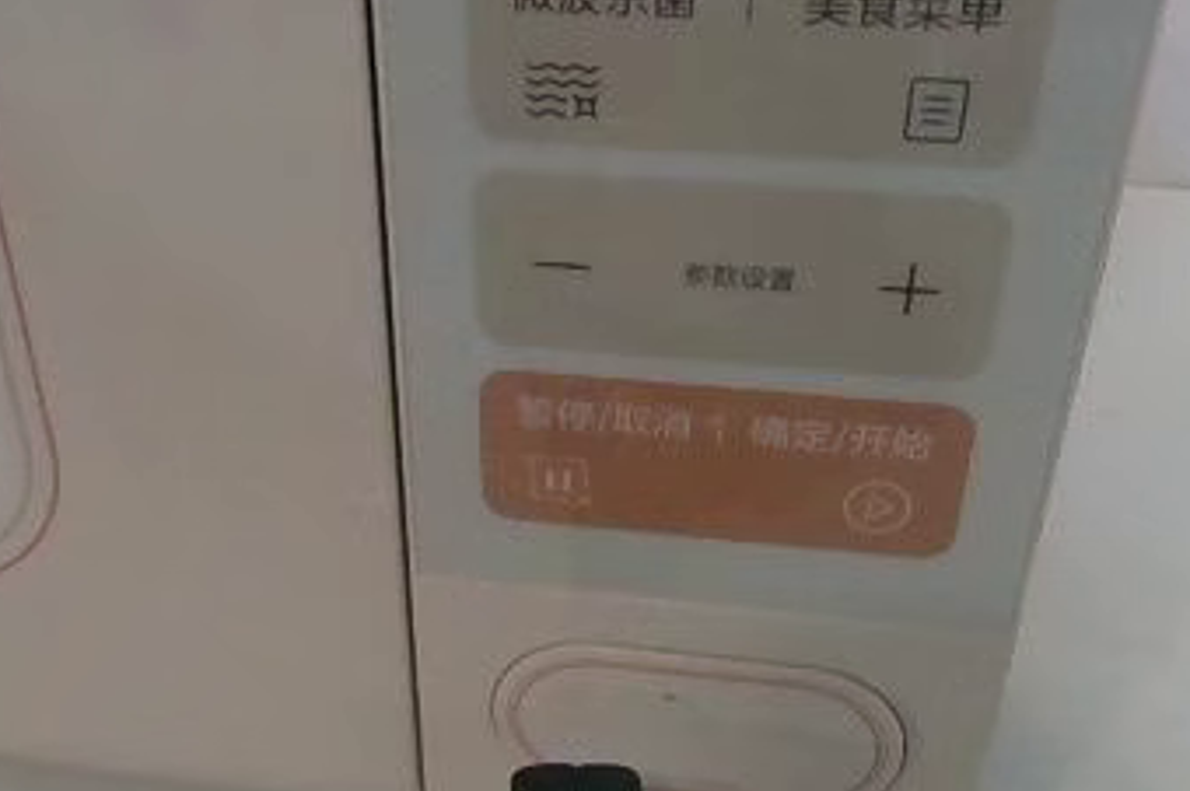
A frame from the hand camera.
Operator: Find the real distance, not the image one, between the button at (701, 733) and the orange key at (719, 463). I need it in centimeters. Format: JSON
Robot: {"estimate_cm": 4.7}
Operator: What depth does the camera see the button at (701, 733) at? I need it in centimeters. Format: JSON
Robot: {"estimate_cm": 19.4}
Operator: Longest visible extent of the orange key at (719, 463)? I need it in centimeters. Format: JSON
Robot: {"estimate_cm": 6.0}
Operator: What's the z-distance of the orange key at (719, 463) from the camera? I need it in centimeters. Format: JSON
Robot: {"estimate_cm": 16.9}
